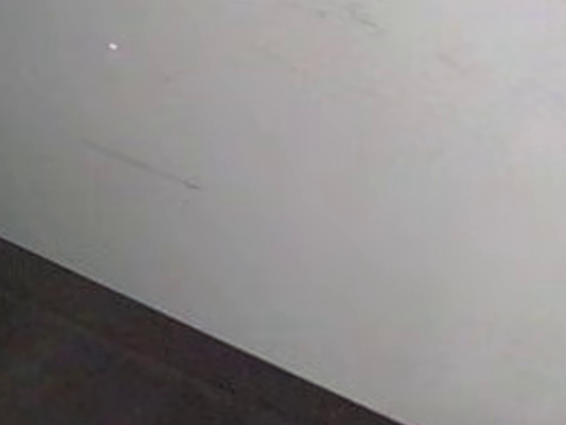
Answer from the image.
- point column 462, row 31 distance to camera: 648 mm
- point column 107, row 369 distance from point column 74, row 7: 433 mm
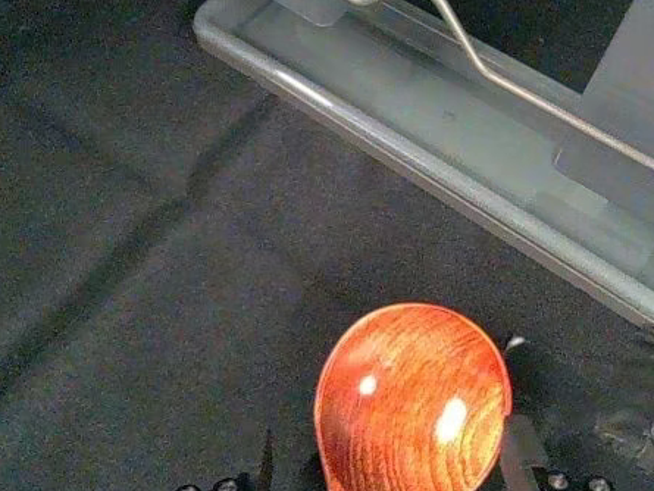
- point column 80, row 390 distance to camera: 216 mm
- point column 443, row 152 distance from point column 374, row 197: 33 mm
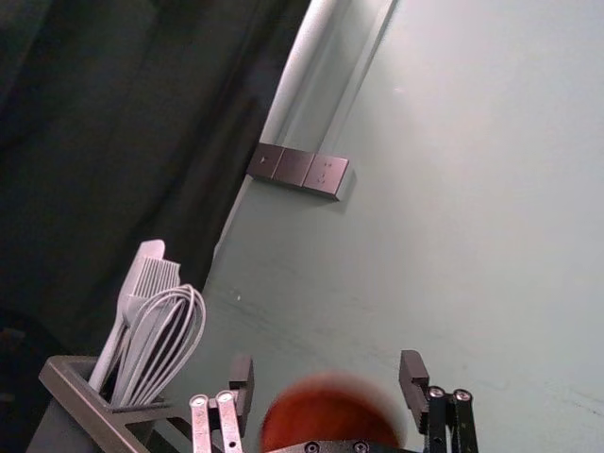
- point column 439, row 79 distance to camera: 807 mm
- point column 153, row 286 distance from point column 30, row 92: 584 mm
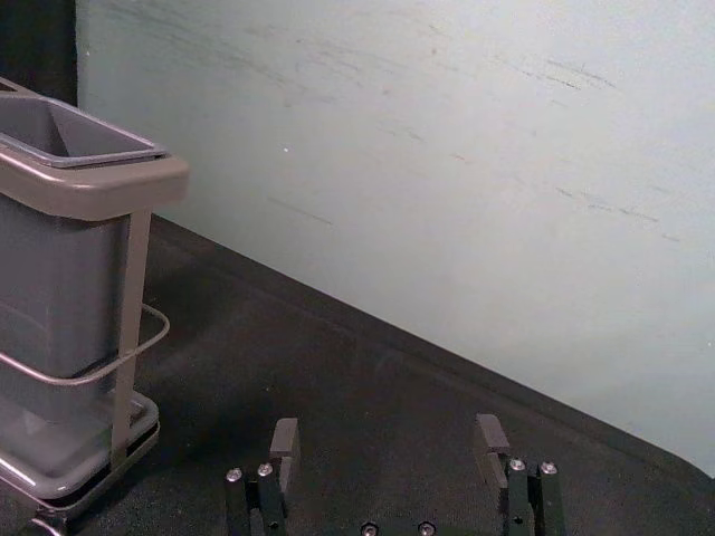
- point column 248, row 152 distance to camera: 742 mm
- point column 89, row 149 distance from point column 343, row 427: 222 mm
